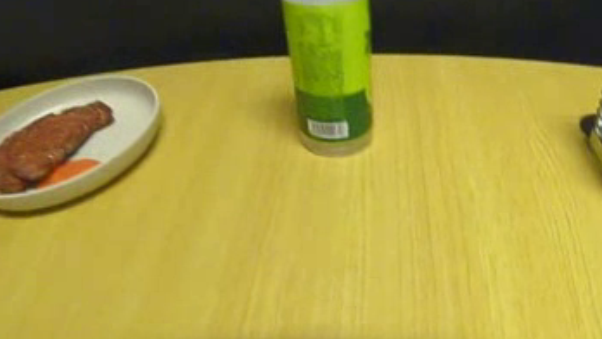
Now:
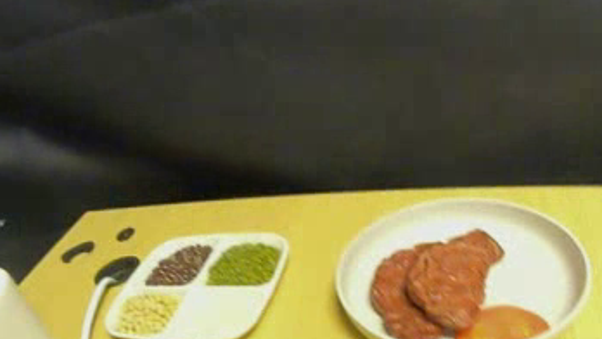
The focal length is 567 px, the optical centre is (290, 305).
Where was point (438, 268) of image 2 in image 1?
[35, 134]
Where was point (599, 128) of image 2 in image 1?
[249, 8]
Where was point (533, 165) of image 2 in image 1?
[191, 46]
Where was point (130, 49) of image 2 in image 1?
out of view
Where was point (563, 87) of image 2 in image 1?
out of view
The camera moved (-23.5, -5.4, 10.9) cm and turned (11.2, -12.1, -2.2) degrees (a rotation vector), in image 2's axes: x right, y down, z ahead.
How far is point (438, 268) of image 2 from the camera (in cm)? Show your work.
Match in image 1: (35, 134)
Lens distortion: too large to triangulate
Depth ≈ 41.8 cm
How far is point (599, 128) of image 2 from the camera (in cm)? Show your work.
Match in image 1: (249, 8)
Lens distortion: too large to triangulate
Depth ≈ 51.0 cm
